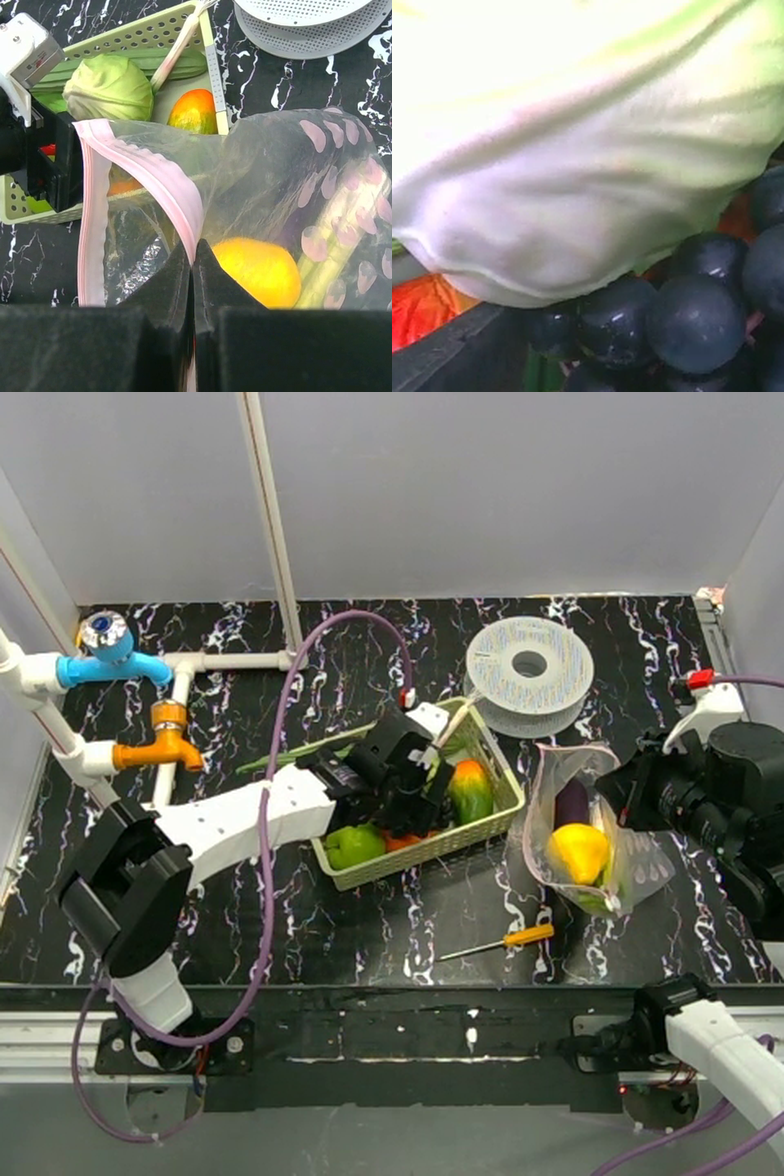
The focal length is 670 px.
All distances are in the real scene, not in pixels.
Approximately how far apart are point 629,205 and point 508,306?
1.62 inches

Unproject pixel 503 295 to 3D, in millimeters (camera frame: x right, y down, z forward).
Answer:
(-14, 18, 119)

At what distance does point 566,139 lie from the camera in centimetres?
9.7

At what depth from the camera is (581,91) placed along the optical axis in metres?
0.10

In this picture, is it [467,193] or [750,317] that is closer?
[467,193]

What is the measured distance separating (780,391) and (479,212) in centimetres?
6.8

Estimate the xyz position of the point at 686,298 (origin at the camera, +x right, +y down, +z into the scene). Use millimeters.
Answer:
(17, 18, 115)

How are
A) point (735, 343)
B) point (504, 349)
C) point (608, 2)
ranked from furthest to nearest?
point (504, 349) > point (735, 343) > point (608, 2)

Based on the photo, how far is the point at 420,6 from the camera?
0.302ft

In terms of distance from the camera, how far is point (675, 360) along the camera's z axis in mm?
116

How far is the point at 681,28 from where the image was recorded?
0.10 metres

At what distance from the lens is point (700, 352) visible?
11.4 cm

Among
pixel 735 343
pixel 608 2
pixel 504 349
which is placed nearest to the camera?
pixel 608 2

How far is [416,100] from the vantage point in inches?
3.75

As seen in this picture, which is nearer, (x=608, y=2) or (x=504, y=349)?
(x=608, y=2)

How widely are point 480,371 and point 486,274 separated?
0.067 ft

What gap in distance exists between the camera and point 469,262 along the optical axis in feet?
0.36

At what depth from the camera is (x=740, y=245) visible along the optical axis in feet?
0.42

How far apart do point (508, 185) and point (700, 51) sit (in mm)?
35

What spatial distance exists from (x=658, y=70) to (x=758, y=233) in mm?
46

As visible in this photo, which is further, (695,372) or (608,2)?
(695,372)

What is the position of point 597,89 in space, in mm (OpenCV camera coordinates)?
(2, -15, 95)
